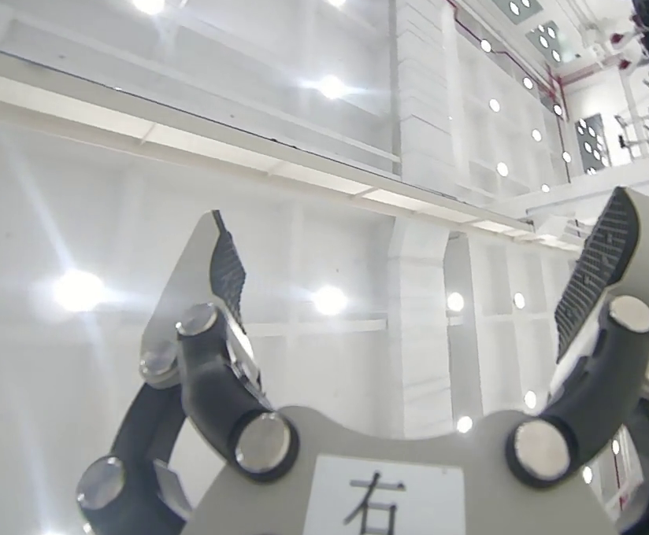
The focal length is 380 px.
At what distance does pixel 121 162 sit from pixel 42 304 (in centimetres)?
125.9

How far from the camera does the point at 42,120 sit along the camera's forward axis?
269.0 cm

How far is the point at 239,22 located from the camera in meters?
3.999

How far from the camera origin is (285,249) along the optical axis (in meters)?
4.140

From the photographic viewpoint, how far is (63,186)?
320.8 centimetres

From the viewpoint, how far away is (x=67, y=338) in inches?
128.64

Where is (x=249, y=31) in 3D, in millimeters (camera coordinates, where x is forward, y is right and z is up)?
(4046, -905, 2693)

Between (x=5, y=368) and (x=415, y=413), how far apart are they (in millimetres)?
3668

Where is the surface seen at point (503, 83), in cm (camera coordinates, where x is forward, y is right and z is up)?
(657.4, 353.4, 361.9)

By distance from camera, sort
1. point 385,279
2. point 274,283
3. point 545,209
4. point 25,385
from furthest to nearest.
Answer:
1. point 545,209
2. point 385,279
3. point 274,283
4. point 25,385

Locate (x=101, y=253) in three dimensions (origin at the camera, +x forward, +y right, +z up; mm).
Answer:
(3372, -1831, 127)

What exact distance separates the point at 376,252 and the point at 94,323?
2.851 meters

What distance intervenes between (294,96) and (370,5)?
2305 mm

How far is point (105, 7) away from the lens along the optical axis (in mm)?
3337

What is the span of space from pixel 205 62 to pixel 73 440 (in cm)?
351.4

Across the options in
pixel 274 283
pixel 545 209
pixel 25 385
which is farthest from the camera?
pixel 545 209

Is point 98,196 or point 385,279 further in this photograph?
point 385,279

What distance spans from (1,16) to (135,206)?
1.872m

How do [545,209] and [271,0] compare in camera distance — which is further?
[545,209]

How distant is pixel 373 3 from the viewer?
5096 mm

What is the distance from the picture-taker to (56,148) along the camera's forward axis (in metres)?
3.157

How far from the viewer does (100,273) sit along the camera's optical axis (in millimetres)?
3369

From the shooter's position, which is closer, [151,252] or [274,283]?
[151,252]
